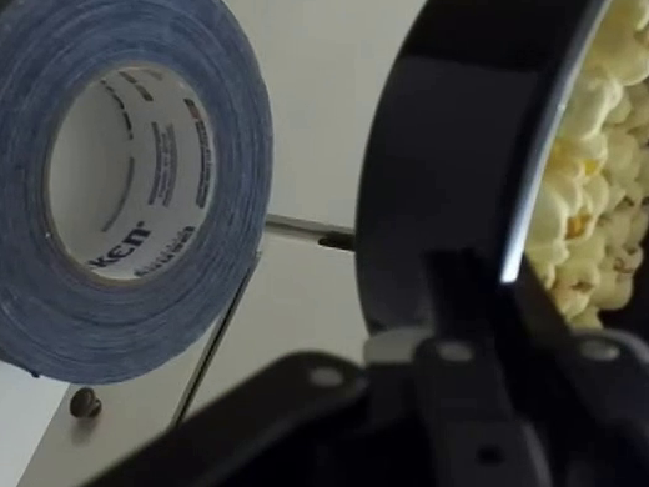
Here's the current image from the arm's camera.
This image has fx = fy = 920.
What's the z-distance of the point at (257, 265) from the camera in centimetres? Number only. 82.2
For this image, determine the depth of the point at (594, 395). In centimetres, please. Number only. 12.1
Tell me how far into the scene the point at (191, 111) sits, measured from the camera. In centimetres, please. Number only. 33.0
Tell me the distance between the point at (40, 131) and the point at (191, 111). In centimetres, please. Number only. 6.7
